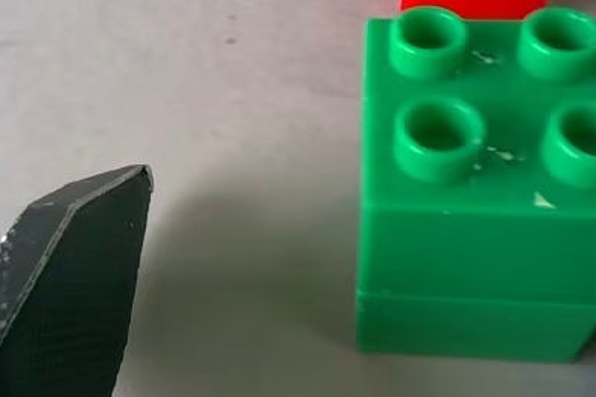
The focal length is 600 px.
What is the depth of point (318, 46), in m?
0.13
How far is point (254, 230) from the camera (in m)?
0.10
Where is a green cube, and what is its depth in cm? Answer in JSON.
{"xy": [514, 190], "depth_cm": 6.4}
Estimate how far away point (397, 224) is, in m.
0.07
